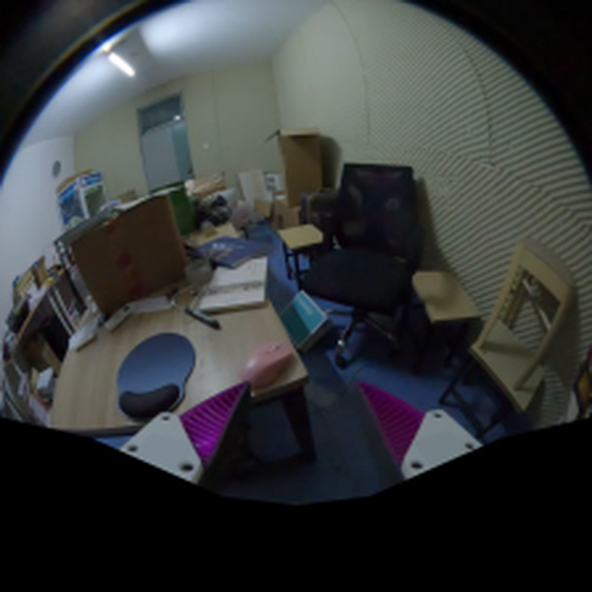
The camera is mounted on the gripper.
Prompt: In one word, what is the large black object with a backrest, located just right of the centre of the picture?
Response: Chair

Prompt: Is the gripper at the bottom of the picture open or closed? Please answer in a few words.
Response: The gripper is open.

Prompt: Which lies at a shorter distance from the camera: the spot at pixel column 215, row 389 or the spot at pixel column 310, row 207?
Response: the spot at pixel column 215, row 389

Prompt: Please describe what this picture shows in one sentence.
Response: The picture shows a cluttered room viewed from a gripper's camera, with a wooden desk holding various items on the left, several seats along a ridged wall on the right, and a blue floor.

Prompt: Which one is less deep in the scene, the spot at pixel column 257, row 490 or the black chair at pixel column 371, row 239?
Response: the spot at pixel column 257, row 490

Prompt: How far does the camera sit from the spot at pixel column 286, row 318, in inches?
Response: approximately 59.4 inches

